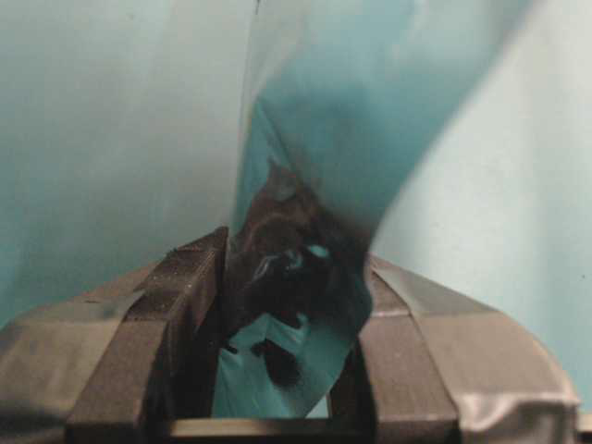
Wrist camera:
depth of the spot at x=21, y=265 approx. 156 mm
I'm trying to tell which is farther from the camera, the spot at x=75, y=236 or the spot at x=470, y=349. the spot at x=75, y=236
How far off is the spot at x=511, y=398 from whoever took this picture? approx. 66 mm
Is the distance from the camera to the spot at x=50, y=62 smaller than the distance from the camera to the spot at x=370, y=364? True or false? false
Checking: how far is the spot at x=411, y=322 from my camera right now? approx. 81 mm
How far apart are the spot at x=21, y=265 and the spot at x=75, y=236 in real space, point to point? approx. 16 mm
